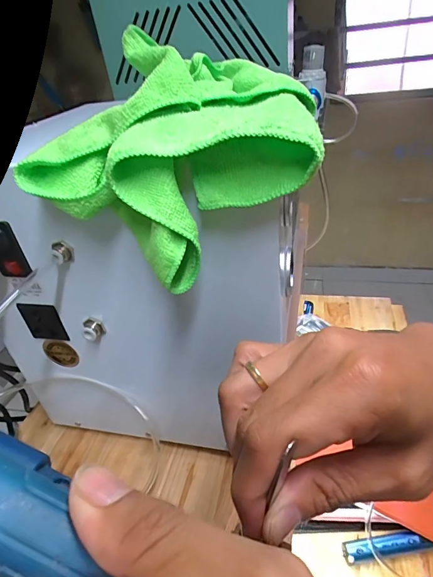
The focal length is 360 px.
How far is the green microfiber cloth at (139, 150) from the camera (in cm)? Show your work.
Opposite edges: (305, 85), (154, 274)
True size ≈ 16.2 cm
Size in pixels = √((305 - 154)² + (274 - 85)²) = 242 px
Distance from the camera = focal length · true size / size in pixels = 360 · 16.2 / 242 = 24.1 cm
